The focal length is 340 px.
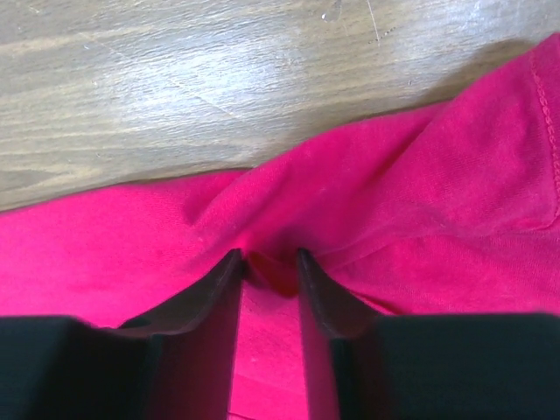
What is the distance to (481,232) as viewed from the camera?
4.93 inches

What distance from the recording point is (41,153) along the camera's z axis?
0.173 meters

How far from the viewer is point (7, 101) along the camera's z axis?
0.539 feet

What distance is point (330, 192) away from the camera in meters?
0.139

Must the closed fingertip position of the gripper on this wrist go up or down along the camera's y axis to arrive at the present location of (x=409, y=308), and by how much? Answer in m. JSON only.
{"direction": "down", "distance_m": 0.024}

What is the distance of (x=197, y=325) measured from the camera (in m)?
0.071

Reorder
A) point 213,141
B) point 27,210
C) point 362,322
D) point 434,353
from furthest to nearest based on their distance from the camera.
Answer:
point 27,210 → point 213,141 → point 362,322 → point 434,353

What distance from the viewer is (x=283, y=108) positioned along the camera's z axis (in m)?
0.142

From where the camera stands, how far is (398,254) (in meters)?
0.144

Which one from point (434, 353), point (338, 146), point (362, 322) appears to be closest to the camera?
point (434, 353)

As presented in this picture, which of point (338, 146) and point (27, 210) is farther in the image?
point (27, 210)

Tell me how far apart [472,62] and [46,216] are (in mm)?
213

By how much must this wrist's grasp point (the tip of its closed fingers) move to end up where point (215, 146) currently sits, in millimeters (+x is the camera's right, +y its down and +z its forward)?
(-24, -49, 5)

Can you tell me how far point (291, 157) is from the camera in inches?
5.37

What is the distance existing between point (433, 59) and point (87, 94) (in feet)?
0.484

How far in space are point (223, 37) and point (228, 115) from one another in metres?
0.031

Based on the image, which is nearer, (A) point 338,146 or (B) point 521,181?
(B) point 521,181

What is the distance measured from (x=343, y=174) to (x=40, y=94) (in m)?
0.145

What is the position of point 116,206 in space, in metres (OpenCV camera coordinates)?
(-0.083, -0.002, 0.172)

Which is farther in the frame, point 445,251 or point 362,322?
point 445,251

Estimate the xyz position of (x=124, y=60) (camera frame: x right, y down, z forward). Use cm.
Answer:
(-6.8, -6.5, 14.6)

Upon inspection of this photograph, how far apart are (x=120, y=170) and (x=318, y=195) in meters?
0.100

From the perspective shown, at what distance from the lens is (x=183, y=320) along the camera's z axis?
2.94 inches

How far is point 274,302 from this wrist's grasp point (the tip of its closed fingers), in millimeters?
27

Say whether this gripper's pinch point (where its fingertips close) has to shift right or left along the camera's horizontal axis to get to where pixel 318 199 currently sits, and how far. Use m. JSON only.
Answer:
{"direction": "right", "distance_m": 0.021}

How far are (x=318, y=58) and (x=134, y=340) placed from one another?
0.396 ft

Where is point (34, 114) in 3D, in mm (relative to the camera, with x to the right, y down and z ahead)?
(-120, -47, 165)
